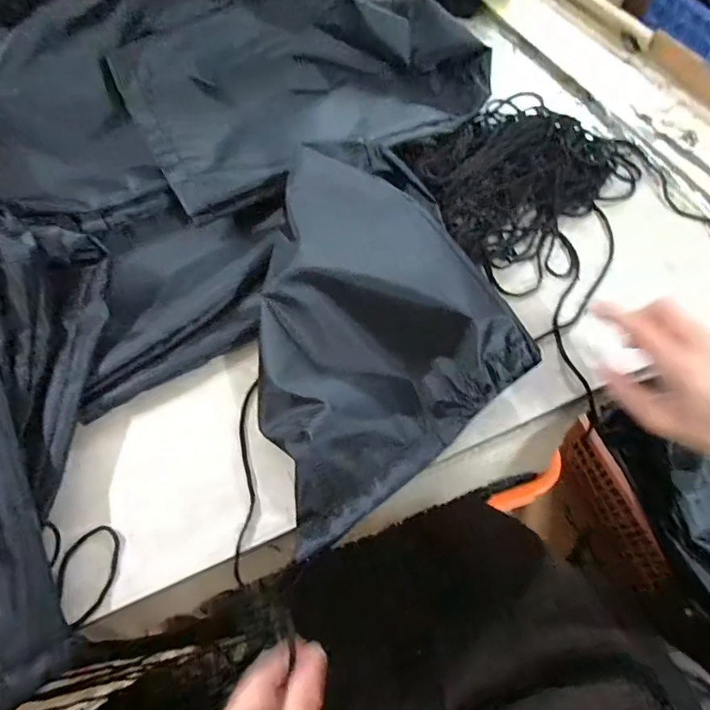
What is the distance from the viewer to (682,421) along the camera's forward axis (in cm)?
30.3

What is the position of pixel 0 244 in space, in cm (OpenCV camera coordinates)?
(-32.7, -10.3, 43.2)

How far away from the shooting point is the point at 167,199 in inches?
21.34

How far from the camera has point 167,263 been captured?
0.48 meters

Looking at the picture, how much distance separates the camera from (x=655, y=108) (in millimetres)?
539

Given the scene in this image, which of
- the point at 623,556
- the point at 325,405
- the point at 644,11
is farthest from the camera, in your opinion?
the point at 644,11

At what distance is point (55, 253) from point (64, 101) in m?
0.21

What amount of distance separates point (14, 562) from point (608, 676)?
49.8cm

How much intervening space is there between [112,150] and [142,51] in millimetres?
131

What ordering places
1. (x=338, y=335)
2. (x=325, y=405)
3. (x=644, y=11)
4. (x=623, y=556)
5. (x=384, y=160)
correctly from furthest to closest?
(x=644, y=11)
(x=623, y=556)
(x=384, y=160)
(x=338, y=335)
(x=325, y=405)

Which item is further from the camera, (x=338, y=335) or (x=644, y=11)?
(x=644, y=11)

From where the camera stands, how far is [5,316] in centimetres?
42.9

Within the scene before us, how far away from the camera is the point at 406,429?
1.271 ft

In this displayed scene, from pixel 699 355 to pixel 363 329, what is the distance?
24.9cm

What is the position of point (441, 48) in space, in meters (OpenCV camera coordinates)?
(0.113, -0.395, 0.575)

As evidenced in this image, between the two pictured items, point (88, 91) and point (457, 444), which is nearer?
point (457, 444)

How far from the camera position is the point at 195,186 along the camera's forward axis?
50.3 centimetres

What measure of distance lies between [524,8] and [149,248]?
2.128ft

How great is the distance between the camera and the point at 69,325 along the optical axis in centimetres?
44.7

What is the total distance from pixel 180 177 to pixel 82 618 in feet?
1.39

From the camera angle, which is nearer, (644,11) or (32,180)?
(32,180)

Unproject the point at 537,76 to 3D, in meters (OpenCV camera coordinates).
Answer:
(0.254, -0.386, 0.612)

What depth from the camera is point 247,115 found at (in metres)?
0.58
